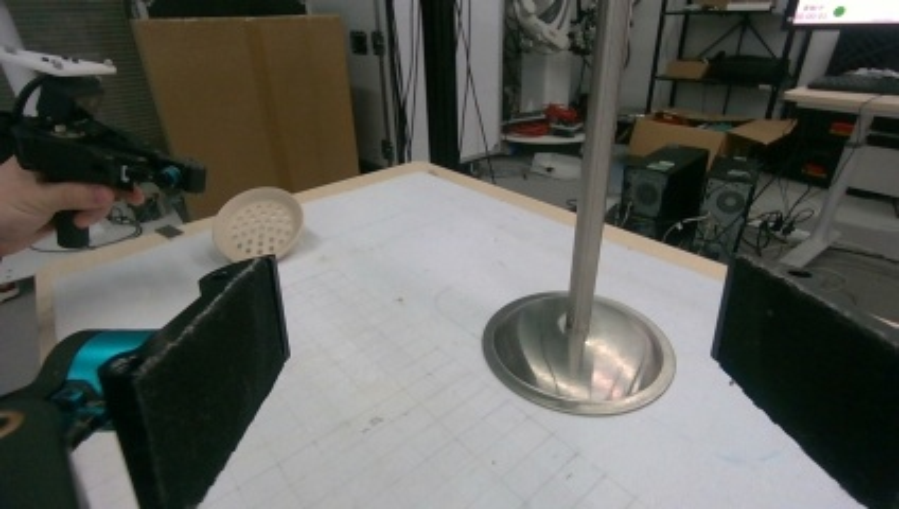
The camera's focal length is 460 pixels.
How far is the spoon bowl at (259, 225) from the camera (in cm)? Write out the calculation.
True size ≈ 9.8 cm
Edge pixels: (213, 223), (302, 223)
Size in pixels = 302 − 213 = 89 px
Distance = focal length × true size / size in pixels = 460 × 9.8 / 89 = 50.7 cm
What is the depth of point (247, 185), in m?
1.938
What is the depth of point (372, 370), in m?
0.350
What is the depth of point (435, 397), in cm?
32.3
